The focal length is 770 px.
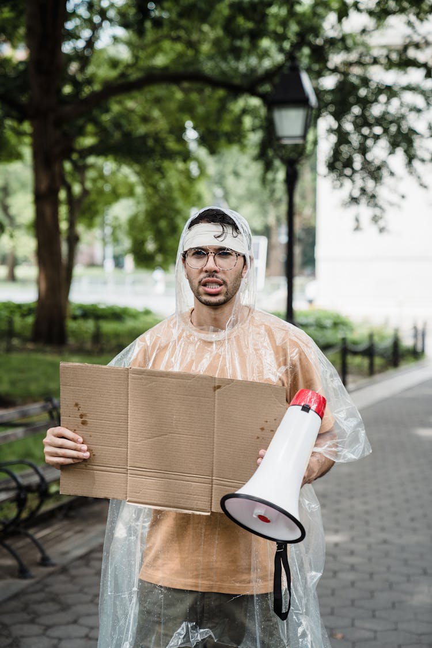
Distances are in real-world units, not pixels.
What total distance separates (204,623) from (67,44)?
671 inches

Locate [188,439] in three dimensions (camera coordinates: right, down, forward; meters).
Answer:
(-0.08, 0.33, 2.23)

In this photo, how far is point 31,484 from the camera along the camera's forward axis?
555 cm

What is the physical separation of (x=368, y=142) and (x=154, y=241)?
10481 millimetres

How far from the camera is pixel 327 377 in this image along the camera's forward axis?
8.56 feet

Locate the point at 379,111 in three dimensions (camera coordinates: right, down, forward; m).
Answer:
(3.28, -4.26, 15.41)

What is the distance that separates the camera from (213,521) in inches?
93.1

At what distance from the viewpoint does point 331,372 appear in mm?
2631

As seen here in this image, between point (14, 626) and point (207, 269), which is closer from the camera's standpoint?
point (207, 269)

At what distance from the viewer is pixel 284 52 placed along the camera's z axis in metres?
14.3

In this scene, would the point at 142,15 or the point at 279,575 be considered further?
the point at 142,15

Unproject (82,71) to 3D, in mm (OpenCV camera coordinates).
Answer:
(-3155, -5969, 18203)

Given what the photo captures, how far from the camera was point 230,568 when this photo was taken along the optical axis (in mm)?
2354

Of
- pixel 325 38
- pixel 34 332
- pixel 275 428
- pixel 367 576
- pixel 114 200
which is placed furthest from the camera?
pixel 114 200

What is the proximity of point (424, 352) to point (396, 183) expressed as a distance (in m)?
6.66

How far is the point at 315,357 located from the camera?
253 centimetres

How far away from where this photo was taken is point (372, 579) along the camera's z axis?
513 cm

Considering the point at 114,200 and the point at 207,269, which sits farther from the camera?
the point at 114,200

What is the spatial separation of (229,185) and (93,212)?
89.6 ft

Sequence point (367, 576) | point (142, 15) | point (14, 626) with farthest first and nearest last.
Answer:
1. point (142, 15)
2. point (367, 576)
3. point (14, 626)

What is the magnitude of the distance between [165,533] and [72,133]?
1464 cm

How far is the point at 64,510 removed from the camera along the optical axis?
20.6 feet

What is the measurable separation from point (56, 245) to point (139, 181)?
8.49m
